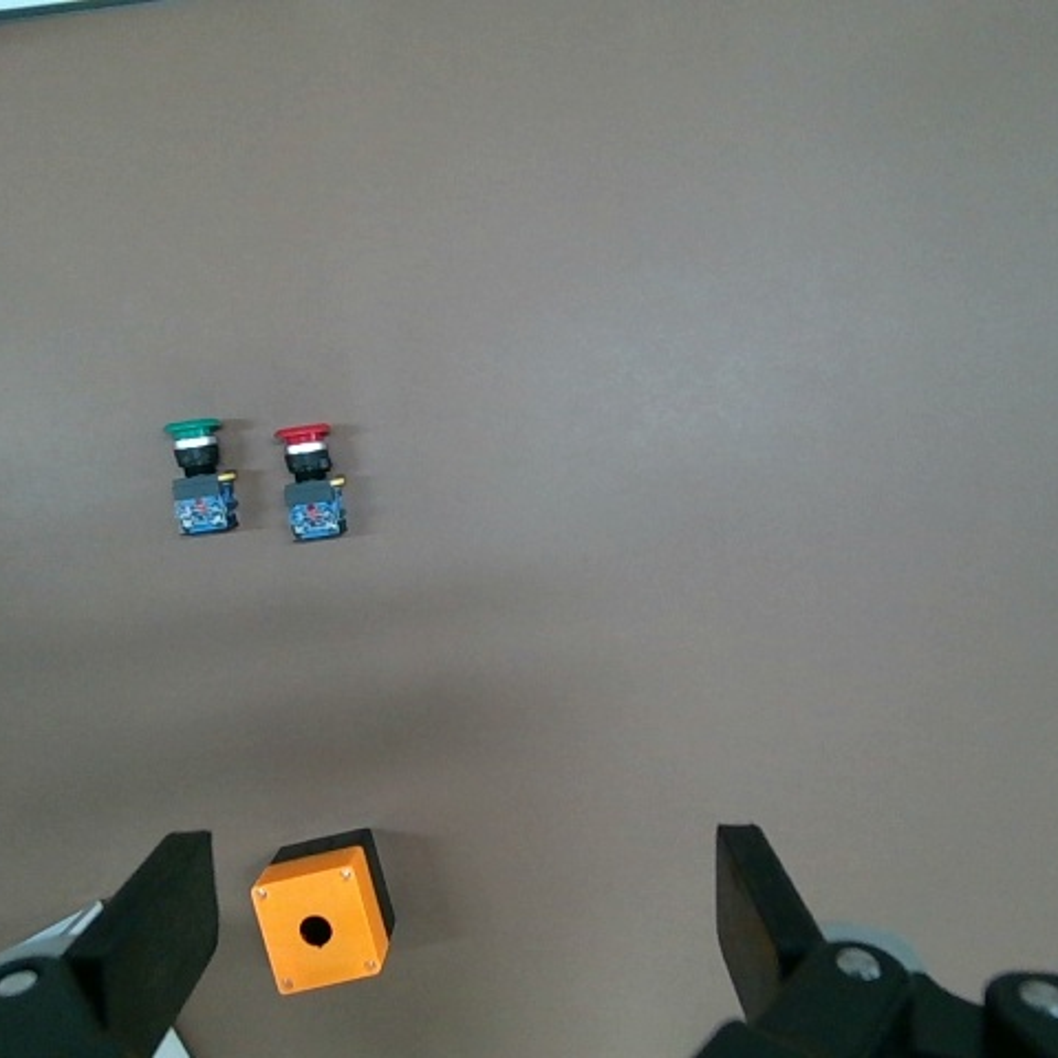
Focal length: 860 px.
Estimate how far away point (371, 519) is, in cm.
61.0
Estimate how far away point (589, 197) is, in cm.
58.9
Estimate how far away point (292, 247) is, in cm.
59.6
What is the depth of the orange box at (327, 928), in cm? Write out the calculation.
True size: about 9.6 cm
Edges: (307, 843), (341, 982)
Apparent size = sqrt((341 - 307)^2 + (982 - 843)^2) = 143 px
Depth = focal length * true size / apparent size = 860 * 9.6 / 143 = 57.7 cm
